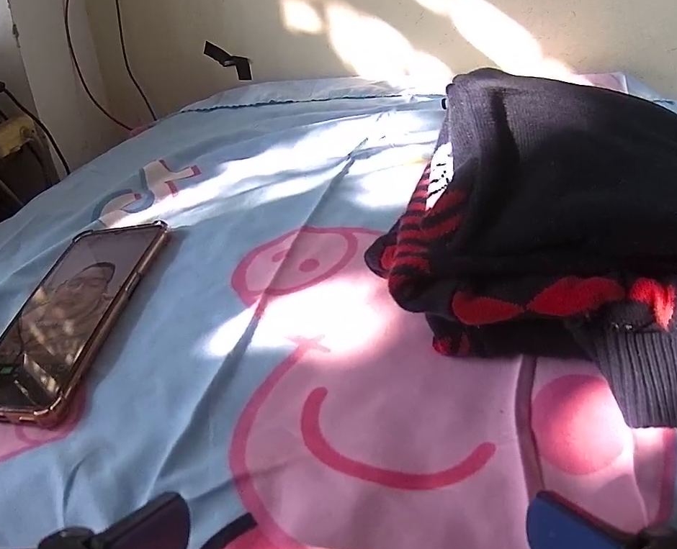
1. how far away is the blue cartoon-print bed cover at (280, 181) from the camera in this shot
~39 centimetres
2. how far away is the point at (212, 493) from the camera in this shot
~18 centimetres
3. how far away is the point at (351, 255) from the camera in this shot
~29 centimetres
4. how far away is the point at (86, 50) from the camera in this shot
~68 centimetres
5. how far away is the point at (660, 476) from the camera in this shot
~16 centimetres
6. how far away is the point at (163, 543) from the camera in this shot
~11 centimetres
